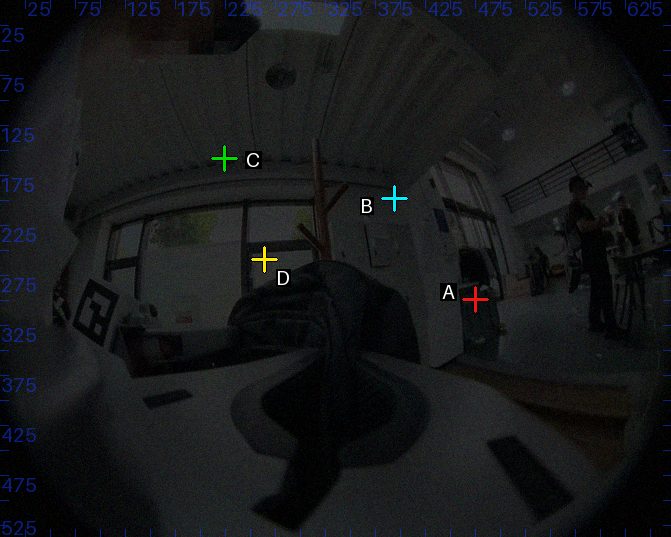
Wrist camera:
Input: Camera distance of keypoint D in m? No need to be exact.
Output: It's about 1.9 m away.
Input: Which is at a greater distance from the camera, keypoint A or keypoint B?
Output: Keypoint B, I'd say.
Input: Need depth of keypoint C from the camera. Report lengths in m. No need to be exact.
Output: Depth: 1.4 m.
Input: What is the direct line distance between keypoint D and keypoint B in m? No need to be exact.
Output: It's about 2.1 m.
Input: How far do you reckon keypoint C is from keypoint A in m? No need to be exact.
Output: Looks like 3.6 m.
